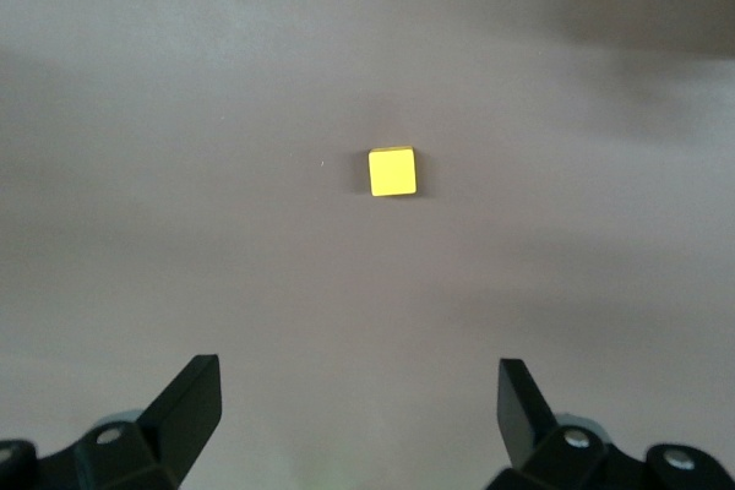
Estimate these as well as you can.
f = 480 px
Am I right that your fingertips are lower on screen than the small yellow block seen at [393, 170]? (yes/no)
yes
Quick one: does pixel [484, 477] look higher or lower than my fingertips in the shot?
lower
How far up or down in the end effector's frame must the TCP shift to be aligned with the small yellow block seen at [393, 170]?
4.6 centimetres up
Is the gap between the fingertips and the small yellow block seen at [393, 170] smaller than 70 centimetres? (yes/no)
yes
